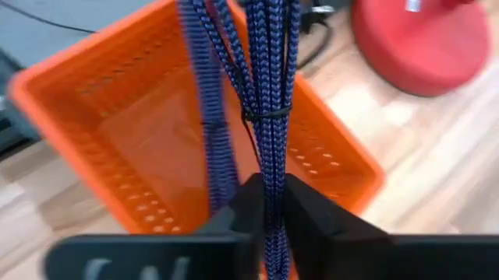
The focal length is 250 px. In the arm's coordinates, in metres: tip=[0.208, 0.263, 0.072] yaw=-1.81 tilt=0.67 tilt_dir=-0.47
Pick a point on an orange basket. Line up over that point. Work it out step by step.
Orange basket: pixel (195, 133)
Going straight down, the gripper lands at: (245, 200)
Error right in the image ≈ -0.039 m
Error up in the image ≈ 0.047 m
Image right, in the arm's axes = (cos(yaw), sin(yaw)) = (cos(-1.81), sin(-1.81)) = (-0.237, -0.972)
Image up, in the arm's axes = (-sin(yaw), cos(yaw)) = (0.972, -0.237)
Move = error right × image right + error up × image up = -0.039 × (-0.237, -0.972) + 0.047 × (0.972, -0.237) = (0.055, 0.027) m
New position = tip + move = (0.208, 0.263) + (0.055, 0.027) = (0.263, 0.290) m
Distance to move = √(0.055² + 0.027²) = 0.061 m
Lined up before moving (within 0.02 m)? 0.061 ≥ 0.02, so no
